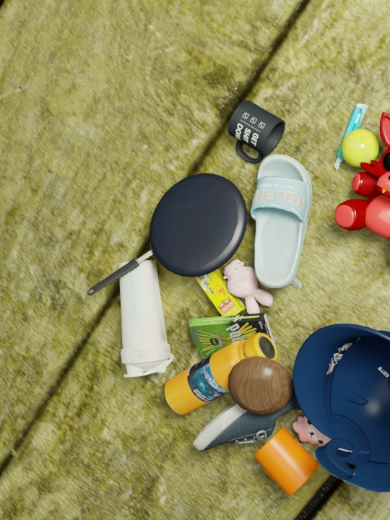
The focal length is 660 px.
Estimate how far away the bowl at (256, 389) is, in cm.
115.2
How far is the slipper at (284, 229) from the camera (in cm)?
117.2
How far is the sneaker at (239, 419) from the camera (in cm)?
123.3
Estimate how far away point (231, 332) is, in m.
1.232
